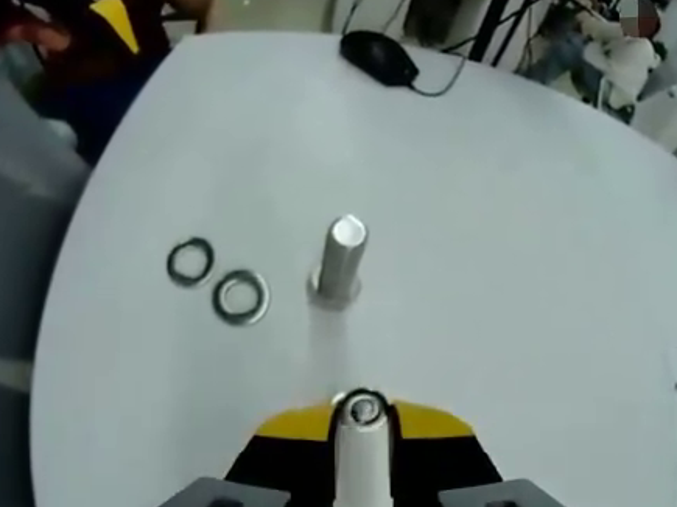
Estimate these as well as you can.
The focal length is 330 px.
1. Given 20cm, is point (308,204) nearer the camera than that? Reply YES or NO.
NO
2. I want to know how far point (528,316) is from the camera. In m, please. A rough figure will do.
Point (528,316) sits about 0.22m away.
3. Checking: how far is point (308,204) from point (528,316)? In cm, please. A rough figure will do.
Estimated: 19cm.
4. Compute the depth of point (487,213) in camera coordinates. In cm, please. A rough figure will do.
Estimated at 26cm.
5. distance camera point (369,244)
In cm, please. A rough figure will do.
About 23cm from the camera.
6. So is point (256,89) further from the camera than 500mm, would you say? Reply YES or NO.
NO
